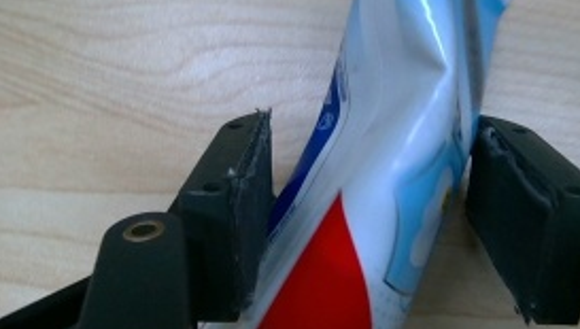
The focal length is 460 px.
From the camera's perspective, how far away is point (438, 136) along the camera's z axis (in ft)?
0.218

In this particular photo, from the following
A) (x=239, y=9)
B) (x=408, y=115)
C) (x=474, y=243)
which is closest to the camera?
(x=408, y=115)

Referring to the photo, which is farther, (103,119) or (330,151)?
(103,119)

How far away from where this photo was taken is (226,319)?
77 millimetres

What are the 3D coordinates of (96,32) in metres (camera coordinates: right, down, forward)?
(-0.053, -0.036, 0.130)

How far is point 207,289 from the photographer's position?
0.250 ft

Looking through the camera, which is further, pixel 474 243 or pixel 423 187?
pixel 474 243

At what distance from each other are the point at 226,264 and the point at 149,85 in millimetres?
68

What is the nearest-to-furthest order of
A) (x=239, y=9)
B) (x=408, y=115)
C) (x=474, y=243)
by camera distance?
(x=408, y=115)
(x=474, y=243)
(x=239, y=9)

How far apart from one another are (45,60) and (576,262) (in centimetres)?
13.3

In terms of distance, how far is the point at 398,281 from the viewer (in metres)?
0.067

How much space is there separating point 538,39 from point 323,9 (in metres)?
0.058

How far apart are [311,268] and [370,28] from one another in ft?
0.129

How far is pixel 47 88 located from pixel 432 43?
10.4 centimetres

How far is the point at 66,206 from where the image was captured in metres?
0.120

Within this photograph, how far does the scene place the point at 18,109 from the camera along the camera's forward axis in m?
0.127

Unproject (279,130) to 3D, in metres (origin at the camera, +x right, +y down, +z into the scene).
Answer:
(-0.002, -0.009, 0.118)

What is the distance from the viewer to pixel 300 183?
0.283 ft

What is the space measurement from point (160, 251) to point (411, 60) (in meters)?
0.045

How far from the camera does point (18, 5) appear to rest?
0.441 feet

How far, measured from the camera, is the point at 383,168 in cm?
7.1

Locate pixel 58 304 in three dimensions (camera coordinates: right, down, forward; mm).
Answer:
(-33, 20, 71)
